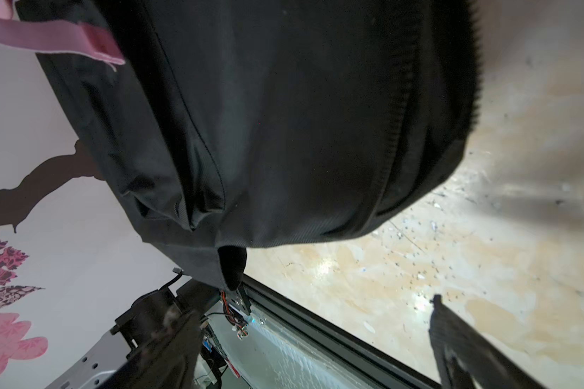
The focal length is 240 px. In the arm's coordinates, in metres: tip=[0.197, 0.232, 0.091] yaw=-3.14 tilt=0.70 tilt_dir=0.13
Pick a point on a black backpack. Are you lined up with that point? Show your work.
Black backpack: pixel (283, 115)
Where the gripper would land if it went straight down: (406, 221)
Offset right in the picture ~ -0.051 m
Offset up in the picture ~ 0.062 m
Picture right, in the arm's axes = (cos(yaw), sin(yaw)) = (cos(-3.14), sin(-3.14)) = (-1.000, -0.002)
Picture up, in the arm's axes = (-sin(yaw), cos(yaw)) = (0.002, -1.000)
Move = offset right * picture right + offset up * picture up = -0.051 * (-1.000, -0.002) + 0.062 * (0.002, -1.000) = (0.051, -0.062) m
Goal = tip + move = (0.197, 0.232) + (0.051, -0.062) = (0.248, 0.170) m
Distance to move = sqrt(0.051**2 + (-0.062)**2) = 0.080 m
Lined up (within 0.02 m)? 0.080 >= 0.02, so no
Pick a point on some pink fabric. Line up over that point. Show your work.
Pink fabric: pixel (95, 41)
Where the gripper would land if it went straight down: (406, 221)
Offset right in the picture ~ -0.189 m
Offset up in the picture ~ 0.087 m
Picture right, in the arm's axes = (cos(yaw), sin(yaw)) = (cos(-3.14), sin(-3.14)) = (-1.000, -0.002)
Picture up, in the arm's axes = (-sin(yaw), cos(yaw)) = (0.002, -1.000)
Move = offset right * picture right + offset up * picture up = -0.189 * (-1.000, -0.002) + 0.087 * (0.002, -1.000) = (0.189, -0.087) m
Goal = tip + move = (0.197, 0.232) + (0.189, -0.087) = (0.386, 0.145) m
Distance to move = sqrt(0.189**2 + (-0.087)**2) = 0.208 m
Lined up already (within 0.02 m)? 0.208 >= 0.02, so no
